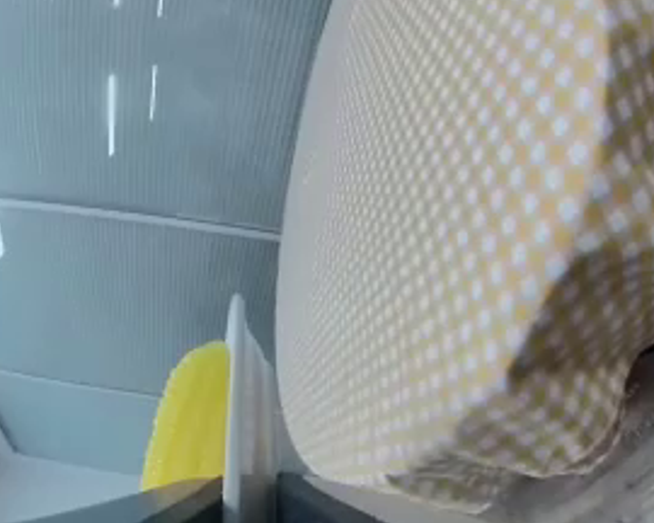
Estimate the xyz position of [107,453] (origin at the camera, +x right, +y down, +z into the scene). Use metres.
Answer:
(-1.485, 1.329, 2.020)

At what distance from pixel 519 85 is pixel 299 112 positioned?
0.975 metres

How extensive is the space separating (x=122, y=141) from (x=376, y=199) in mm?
997

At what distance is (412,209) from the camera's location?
320mm

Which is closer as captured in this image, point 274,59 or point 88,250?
point 274,59

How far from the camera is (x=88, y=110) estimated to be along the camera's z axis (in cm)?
96.0

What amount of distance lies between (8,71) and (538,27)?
4.430 ft

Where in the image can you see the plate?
(238,483)

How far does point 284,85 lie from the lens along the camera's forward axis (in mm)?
1045

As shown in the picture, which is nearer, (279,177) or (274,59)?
(274,59)

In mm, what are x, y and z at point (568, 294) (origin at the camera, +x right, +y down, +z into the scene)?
(123, 14, 176)

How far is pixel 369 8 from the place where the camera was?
51.2 centimetres

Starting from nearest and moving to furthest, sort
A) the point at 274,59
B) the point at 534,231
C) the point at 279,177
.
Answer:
the point at 534,231
the point at 274,59
the point at 279,177

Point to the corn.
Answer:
(182, 417)

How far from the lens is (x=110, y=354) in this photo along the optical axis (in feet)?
4.984

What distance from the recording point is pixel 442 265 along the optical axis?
0.870 feet

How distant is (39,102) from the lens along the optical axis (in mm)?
906

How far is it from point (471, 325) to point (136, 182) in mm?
1196

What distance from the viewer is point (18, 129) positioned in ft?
3.040
